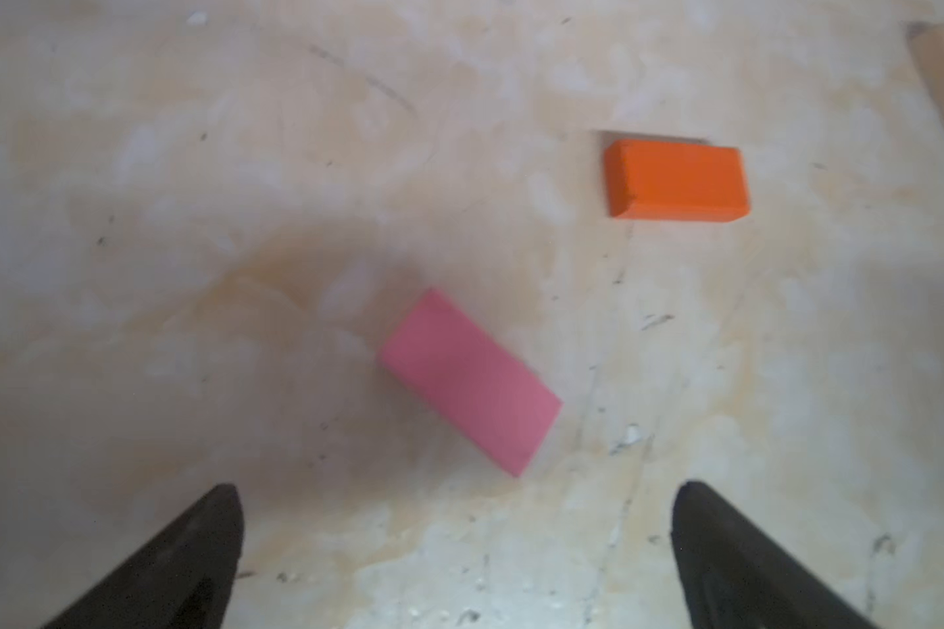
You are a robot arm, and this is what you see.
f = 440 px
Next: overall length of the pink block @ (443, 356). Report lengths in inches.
2.4 inches
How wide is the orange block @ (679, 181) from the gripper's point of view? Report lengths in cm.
3.1 centimetres
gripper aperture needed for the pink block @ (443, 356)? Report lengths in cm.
2.9 centimetres
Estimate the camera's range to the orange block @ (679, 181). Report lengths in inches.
7.3 inches
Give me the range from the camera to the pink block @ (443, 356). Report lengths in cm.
15.1 centimetres
